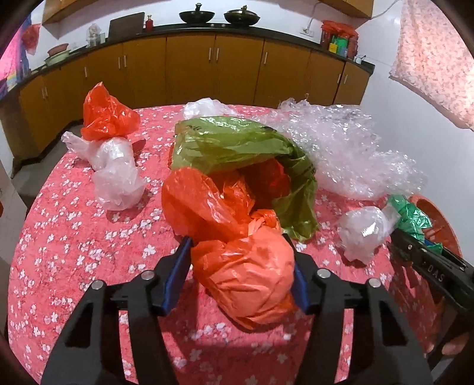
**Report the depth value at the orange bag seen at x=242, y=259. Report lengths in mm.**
Roughly 86 mm.

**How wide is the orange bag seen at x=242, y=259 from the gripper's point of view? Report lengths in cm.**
I'd say 6.0 cm.

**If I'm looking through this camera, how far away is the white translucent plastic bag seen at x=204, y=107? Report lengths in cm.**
24.1 cm, roughly.

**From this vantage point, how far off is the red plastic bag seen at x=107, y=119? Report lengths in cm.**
I'd say 16.1 cm.

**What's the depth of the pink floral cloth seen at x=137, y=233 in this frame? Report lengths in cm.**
It's roughly 14.4 cm from the lens.

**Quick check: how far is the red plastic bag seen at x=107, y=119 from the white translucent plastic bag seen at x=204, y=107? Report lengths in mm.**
Around 137 mm, point to point.

